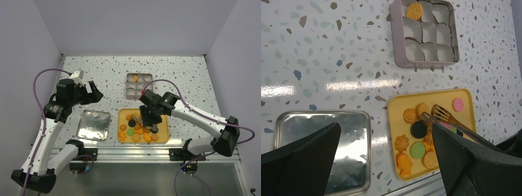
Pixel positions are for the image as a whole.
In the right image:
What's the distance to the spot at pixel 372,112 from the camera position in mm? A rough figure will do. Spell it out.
Three hundred eighty-eight millimetres.
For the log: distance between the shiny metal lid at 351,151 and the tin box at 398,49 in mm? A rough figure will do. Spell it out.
Two hundred seventy millimetres.
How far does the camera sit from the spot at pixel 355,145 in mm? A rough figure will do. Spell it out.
Three hundred sixty-four millimetres.
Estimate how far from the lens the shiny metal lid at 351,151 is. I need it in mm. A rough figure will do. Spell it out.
Three hundred fifty-nine millimetres.
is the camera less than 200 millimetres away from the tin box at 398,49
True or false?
False.
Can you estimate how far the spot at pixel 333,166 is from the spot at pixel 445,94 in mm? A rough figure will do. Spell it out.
Three hundred sixty-two millimetres.
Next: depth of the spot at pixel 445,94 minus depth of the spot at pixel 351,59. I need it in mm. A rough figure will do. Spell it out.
One hundred fifteen millimetres.
